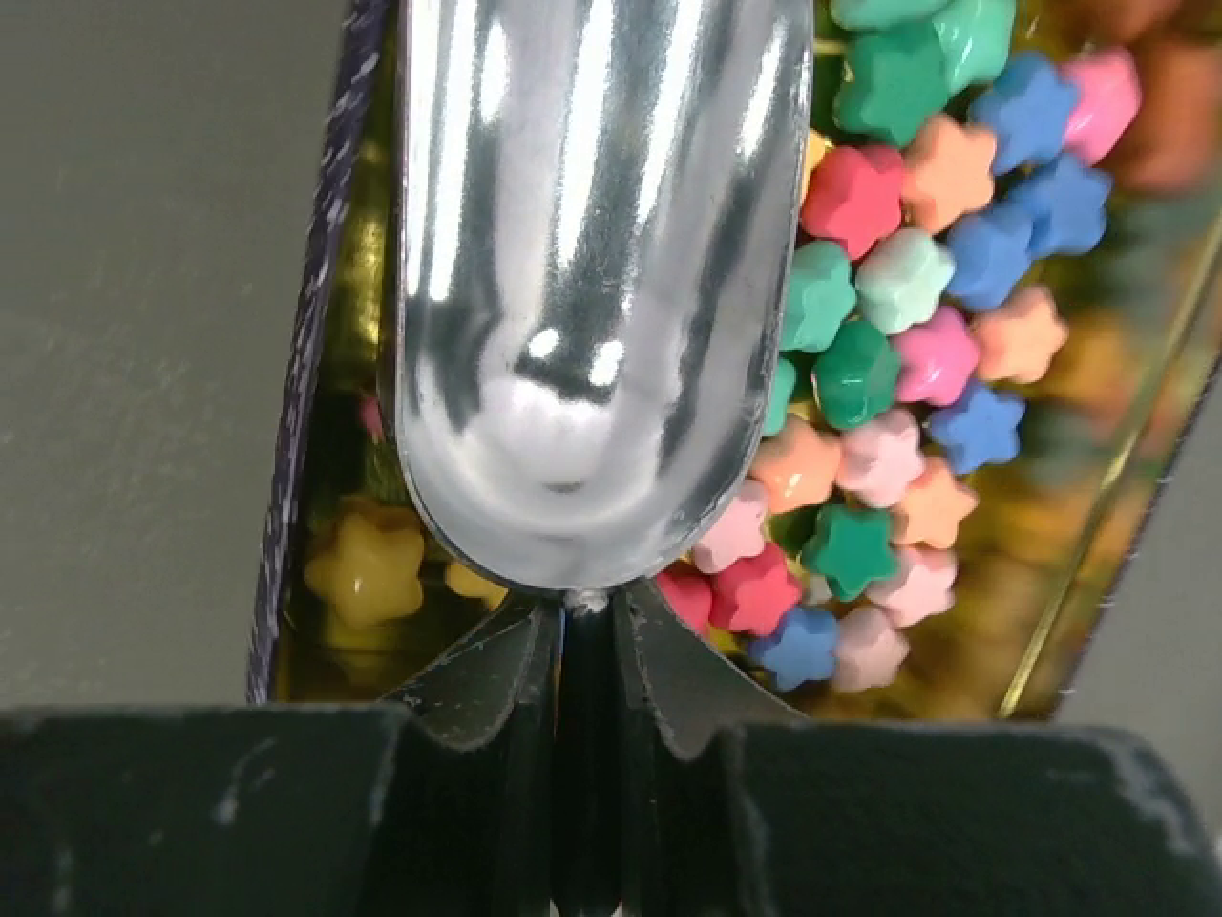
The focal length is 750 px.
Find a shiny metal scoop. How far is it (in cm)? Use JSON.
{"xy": [600, 151], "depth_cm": 9.9}
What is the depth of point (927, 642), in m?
0.22
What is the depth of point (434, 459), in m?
0.11
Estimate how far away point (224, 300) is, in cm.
13.5
